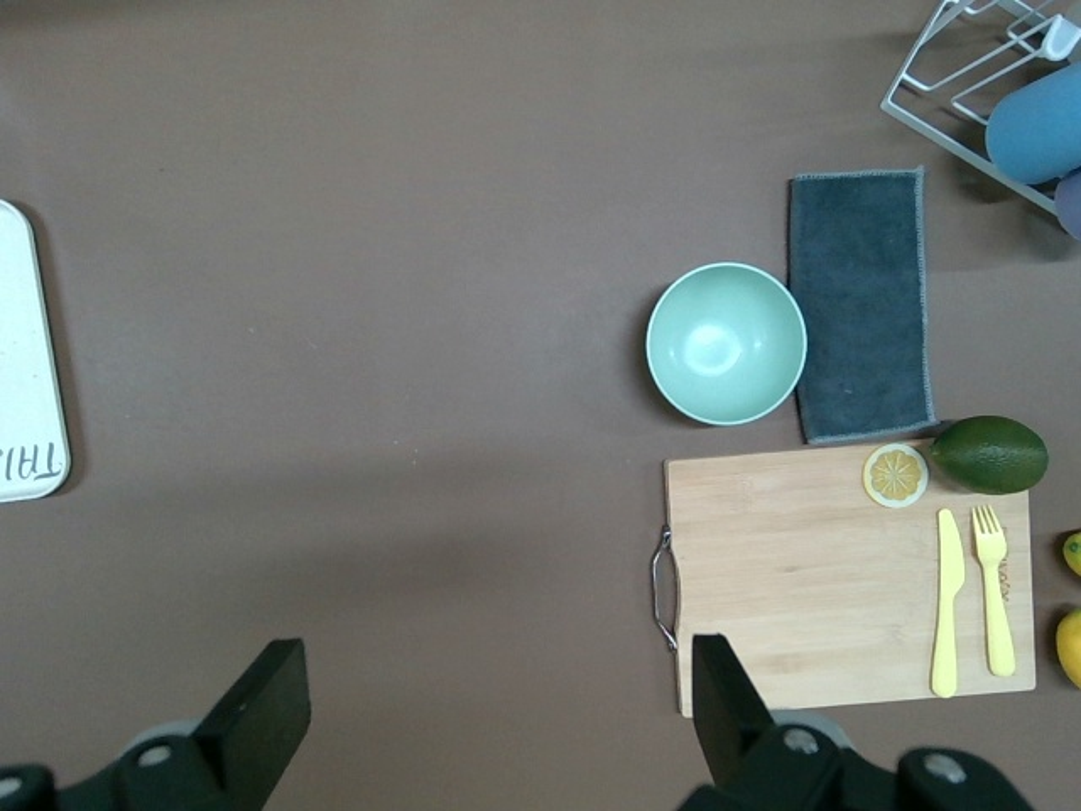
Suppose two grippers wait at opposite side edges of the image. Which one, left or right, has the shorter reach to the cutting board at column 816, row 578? right
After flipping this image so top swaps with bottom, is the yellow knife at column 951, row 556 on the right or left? right
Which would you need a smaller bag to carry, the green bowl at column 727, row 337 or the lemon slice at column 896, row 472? the lemon slice
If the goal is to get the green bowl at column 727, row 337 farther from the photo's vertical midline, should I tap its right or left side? left
